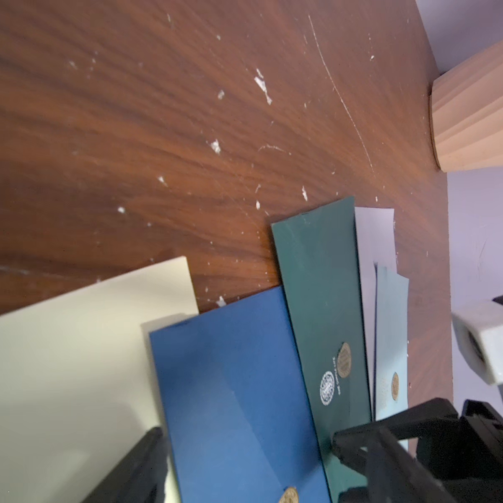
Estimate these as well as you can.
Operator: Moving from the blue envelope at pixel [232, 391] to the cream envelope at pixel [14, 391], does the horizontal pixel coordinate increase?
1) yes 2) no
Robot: 2) no
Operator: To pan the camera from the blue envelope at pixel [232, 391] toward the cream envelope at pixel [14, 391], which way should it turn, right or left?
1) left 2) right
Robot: 1) left
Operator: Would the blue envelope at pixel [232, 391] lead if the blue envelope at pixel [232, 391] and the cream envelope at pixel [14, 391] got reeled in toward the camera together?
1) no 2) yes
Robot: 1) no
